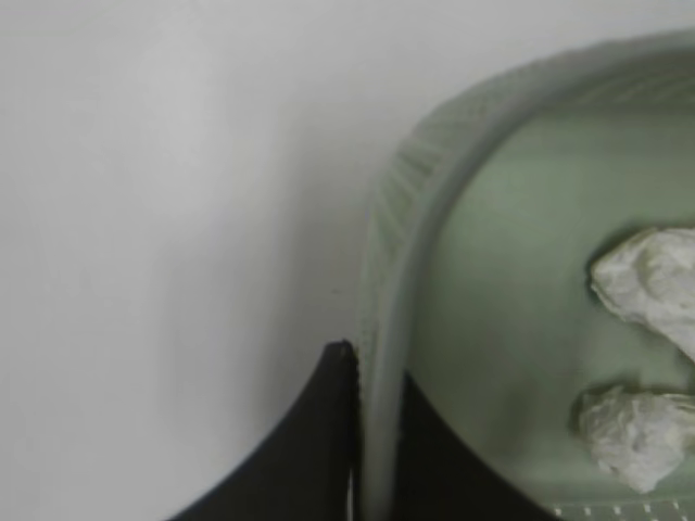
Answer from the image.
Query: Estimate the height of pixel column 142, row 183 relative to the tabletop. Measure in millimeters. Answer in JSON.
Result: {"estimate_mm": 0}
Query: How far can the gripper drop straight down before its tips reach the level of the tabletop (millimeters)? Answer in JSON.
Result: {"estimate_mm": 101}
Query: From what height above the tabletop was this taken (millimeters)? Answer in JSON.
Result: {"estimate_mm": 212}
